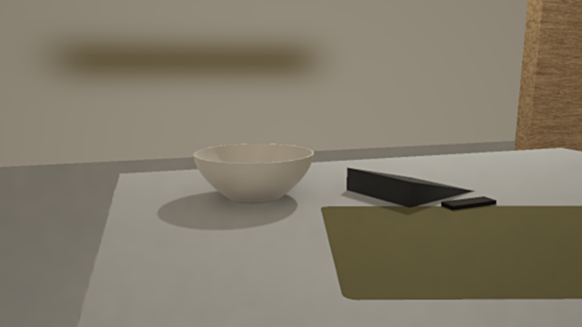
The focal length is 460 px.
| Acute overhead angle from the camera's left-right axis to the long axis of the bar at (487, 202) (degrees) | 22 degrees |
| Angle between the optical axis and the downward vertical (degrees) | 79 degrees |
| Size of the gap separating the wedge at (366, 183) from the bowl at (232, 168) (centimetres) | 5 cm |
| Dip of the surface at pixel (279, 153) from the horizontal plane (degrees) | 69 degrees |
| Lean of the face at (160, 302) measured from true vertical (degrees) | 90 degrees |
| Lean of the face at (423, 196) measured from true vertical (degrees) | 0 degrees |
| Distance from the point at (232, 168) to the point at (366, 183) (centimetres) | 17 cm |
